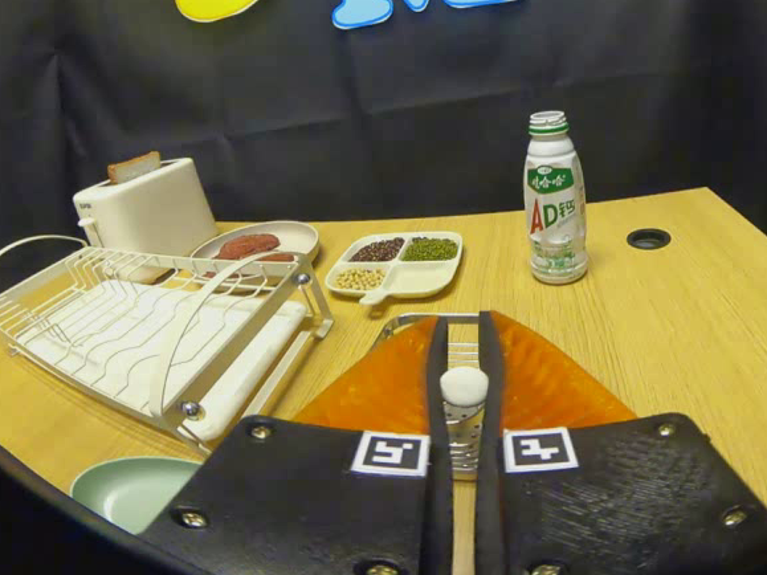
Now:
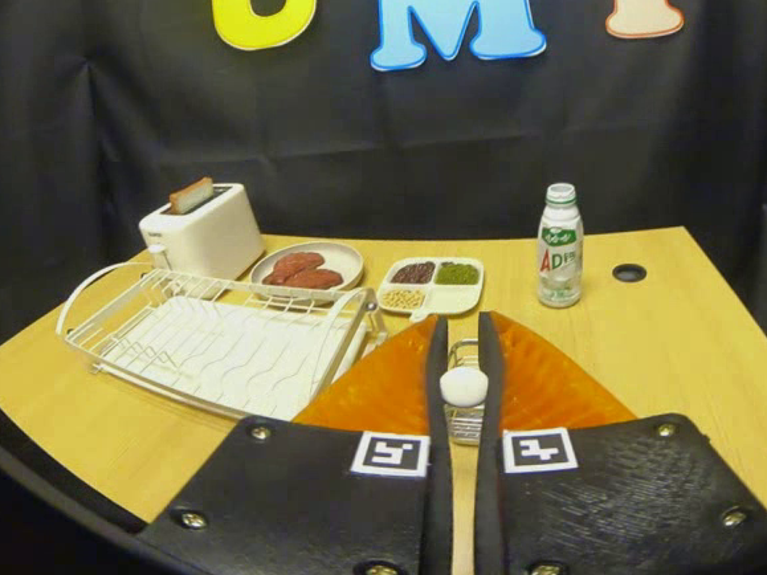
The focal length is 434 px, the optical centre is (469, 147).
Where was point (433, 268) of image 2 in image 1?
[402, 244]
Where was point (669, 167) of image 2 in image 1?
[680, 120]
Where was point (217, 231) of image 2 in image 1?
[156, 205]
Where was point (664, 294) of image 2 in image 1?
[693, 258]
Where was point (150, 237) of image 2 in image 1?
[81, 210]
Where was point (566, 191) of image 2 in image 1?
[553, 117]
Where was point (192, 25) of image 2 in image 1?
[154, 3]
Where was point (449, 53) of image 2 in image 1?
[419, 4]
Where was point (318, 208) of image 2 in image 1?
[281, 190]
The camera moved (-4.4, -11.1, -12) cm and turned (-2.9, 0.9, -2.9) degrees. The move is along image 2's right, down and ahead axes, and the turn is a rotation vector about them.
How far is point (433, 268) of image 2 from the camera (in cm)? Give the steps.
Same point in image 1: (402, 244)
Lens distortion: too large to triangulate
Depth by eye ≈ 67.3 cm
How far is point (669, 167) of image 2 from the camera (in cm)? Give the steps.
Same point in image 1: (680, 120)
Lens distortion: too large to triangulate
Depth by eye ≈ 82.0 cm
